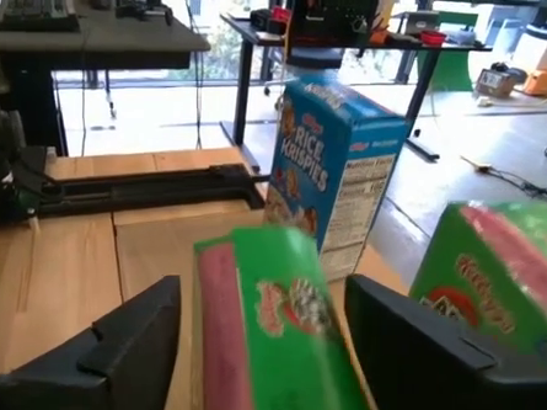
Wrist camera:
Is the blue box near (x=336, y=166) beyond where the jaws end up after a 7.3 centimetres advance along their pointing direction?
a: No
b: Yes
b
left/right distance from the fingertips to the blue box
a: right: 5.0 centimetres
b: left: 5.0 centimetres
a
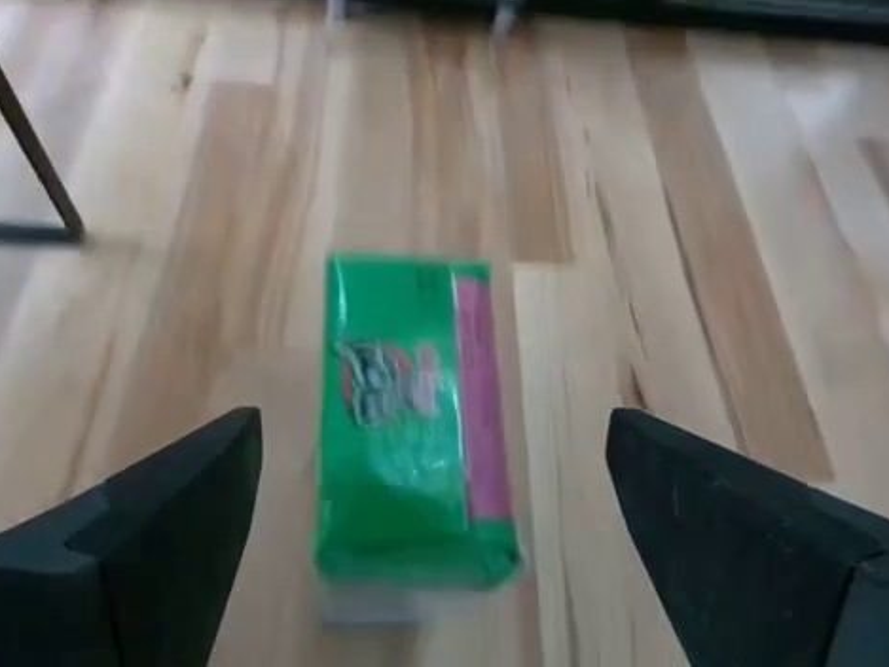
Is the box near (x=412, y=421) beyond where the jaws end up after a 3 centimetres advance along their pointing direction?
a: No
b: Yes
a
left/right distance from the fingertips to the box near (x=412, y=421)
Left: 0.5 centimetres
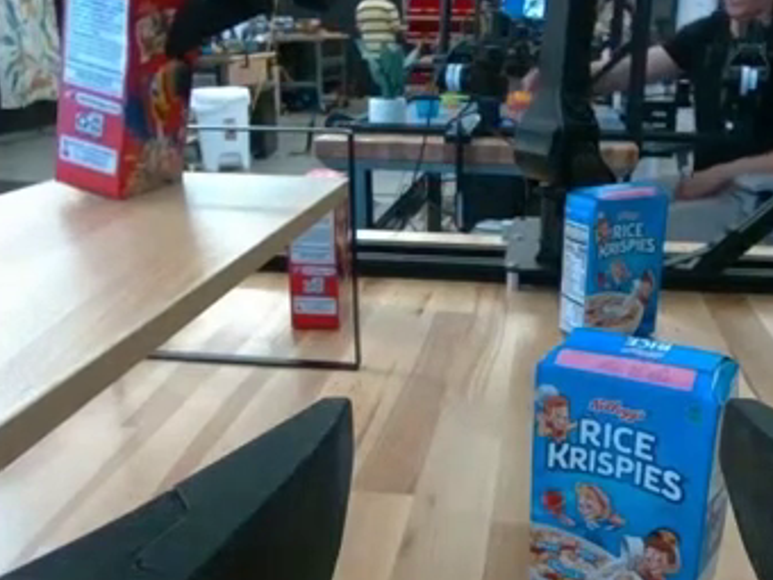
Is the red box near (x=114, y=73) beyond where the jaws end up after a 60 centimetres advance along their pointing direction?
a: Yes
b: No
b
left/right distance from the fingertips to the red box near (x=114, y=73)
a: right: 21.9 centimetres
b: left: 21.9 centimetres
b
